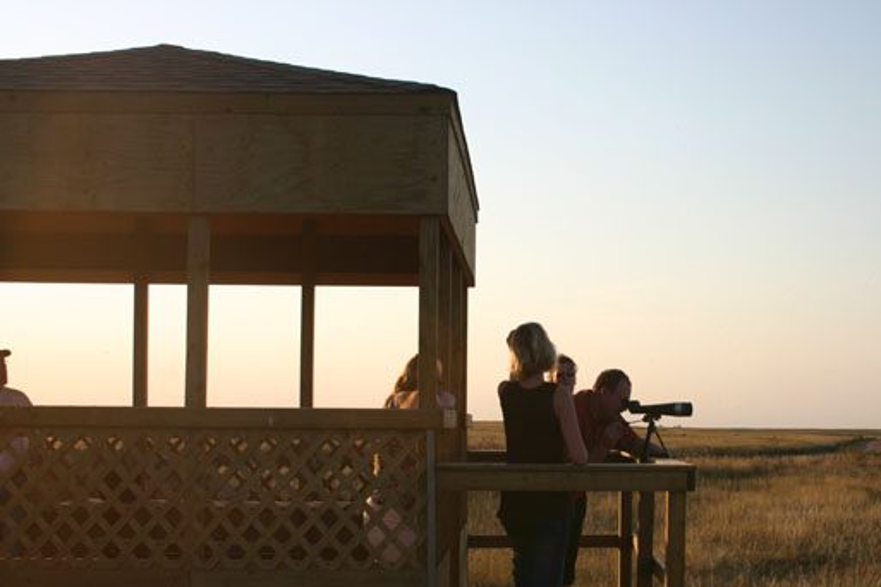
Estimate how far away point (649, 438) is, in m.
6.840
